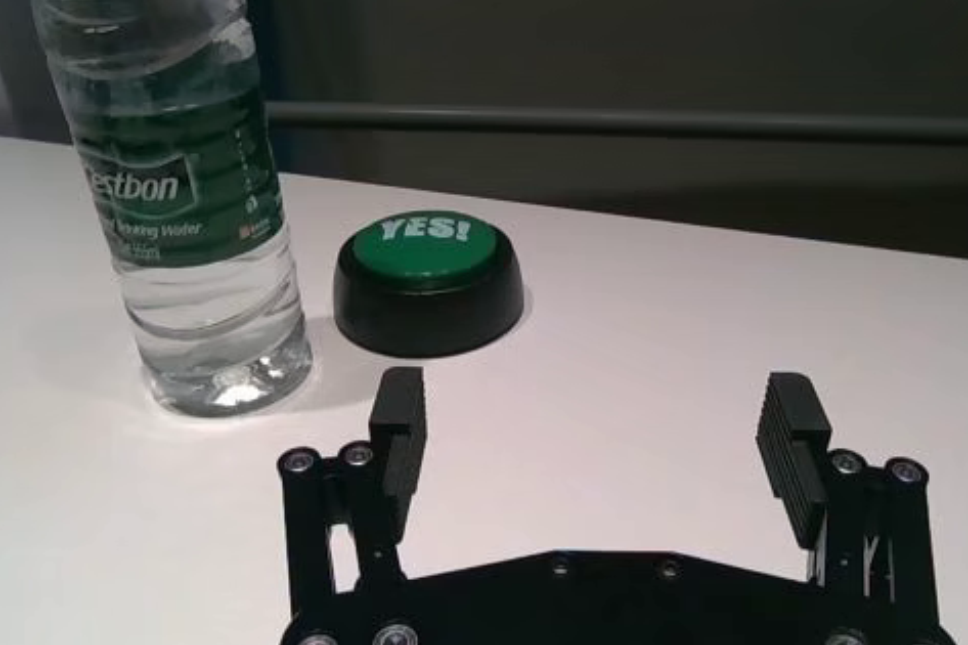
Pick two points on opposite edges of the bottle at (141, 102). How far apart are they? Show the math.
Physical size ≈ 5.9 cm
Edge pixels: (69, 117), (259, 79)
Size in the image = √((259 − 69)² + (117 − 79)²) = 194 px
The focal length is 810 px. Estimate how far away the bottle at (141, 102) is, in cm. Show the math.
Depth = focal length × physical size ÷ size in the image = 810 × 5.9 ÷ 194 = 24.6 cm
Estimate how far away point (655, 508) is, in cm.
26.6
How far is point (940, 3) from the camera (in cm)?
78.9
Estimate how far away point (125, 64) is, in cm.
23.8
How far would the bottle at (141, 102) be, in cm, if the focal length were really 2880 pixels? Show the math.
Depth = focal length × physical size ÷ size in the image = 2880 × 5.9 ÷ 194 = 87.6 cm
